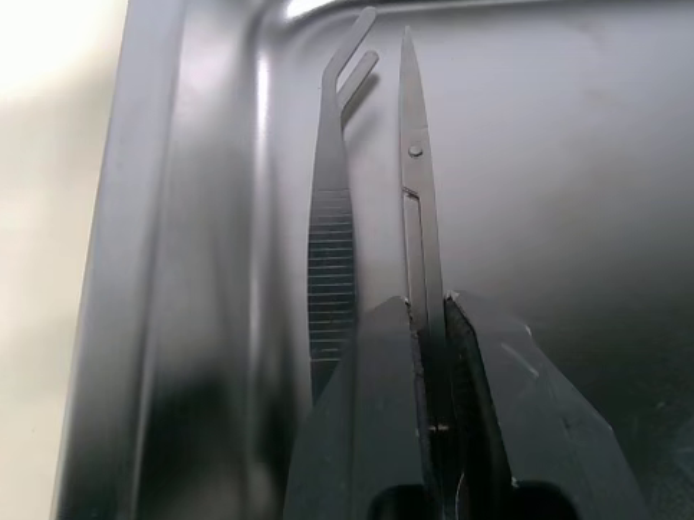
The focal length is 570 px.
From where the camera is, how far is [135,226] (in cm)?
10.2

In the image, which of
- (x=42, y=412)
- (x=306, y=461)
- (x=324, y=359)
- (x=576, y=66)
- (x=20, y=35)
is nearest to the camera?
(x=306, y=461)

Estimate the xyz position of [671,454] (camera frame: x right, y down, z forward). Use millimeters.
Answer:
(53, 32, 89)

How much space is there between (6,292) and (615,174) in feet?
0.43

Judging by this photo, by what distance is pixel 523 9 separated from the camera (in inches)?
5.41

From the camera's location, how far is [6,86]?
0.15 m

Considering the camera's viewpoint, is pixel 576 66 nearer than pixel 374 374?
No

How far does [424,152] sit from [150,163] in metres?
0.06

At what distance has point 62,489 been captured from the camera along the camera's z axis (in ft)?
0.27

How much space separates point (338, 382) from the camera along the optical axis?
7.3cm

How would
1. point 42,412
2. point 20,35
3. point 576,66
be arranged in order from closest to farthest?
point 42,412 < point 576,66 < point 20,35

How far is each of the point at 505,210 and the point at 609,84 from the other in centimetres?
4.4

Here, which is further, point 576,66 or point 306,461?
point 576,66

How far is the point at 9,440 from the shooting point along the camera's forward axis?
10.8cm

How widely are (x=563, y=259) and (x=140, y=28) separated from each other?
0.336ft

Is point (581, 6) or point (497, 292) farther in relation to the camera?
point (581, 6)

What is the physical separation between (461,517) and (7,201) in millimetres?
120

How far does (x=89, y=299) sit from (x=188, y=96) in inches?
1.80

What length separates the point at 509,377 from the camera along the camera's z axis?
0.07 metres

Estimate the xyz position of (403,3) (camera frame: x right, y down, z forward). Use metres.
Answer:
(0.014, -0.064, 0.139)

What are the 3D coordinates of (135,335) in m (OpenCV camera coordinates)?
(-0.033, 0.012, 0.091)

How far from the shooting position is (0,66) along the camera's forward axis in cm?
15.6

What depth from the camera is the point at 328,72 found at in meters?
0.13
